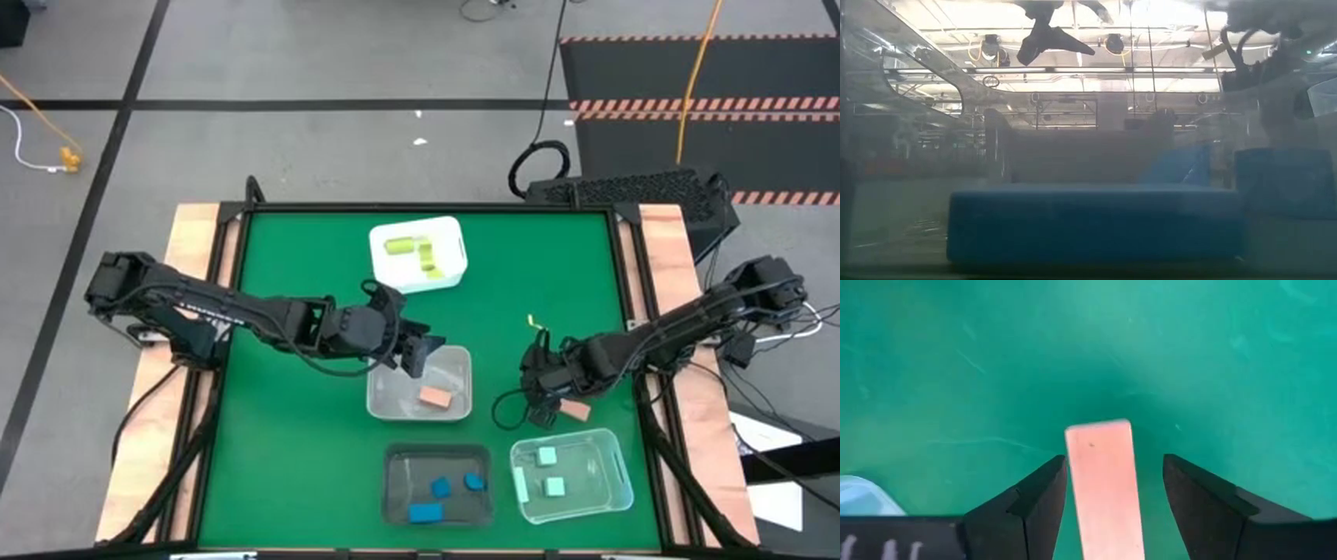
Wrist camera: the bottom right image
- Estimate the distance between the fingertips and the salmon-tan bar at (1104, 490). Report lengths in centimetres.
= 1.2
